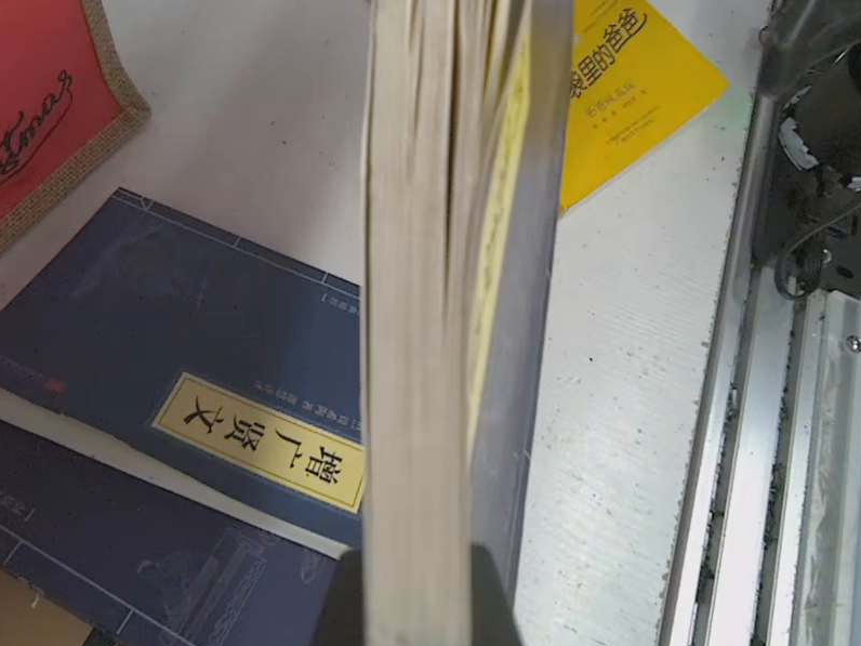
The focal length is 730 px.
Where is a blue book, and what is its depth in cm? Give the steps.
Position in the image: (170, 354)
Endpoints: (145, 478), (244, 239)
Size in the image = sqrt((244 - 145)**2 + (478 - 239)**2) = 259 px
Real size ~ 12.1 cm
Distance from the camera = focal length * real size / size in the image = 730 * 12.1 / 259 = 34.1 cm
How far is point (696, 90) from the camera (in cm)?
46.9
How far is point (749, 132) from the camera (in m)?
0.496
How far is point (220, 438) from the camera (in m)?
0.313
